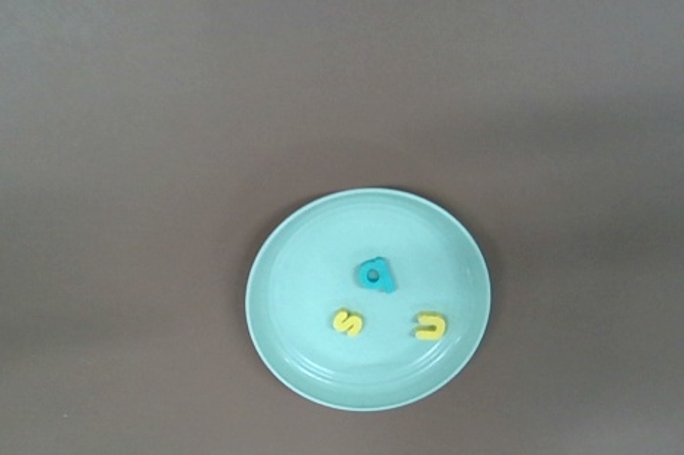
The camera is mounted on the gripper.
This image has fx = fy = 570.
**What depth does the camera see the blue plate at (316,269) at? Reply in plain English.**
The distance from the camera to the blue plate at (316,269) is 468mm.

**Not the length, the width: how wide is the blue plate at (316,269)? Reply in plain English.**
The blue plate at (316,269) is approximately 195mm in width.

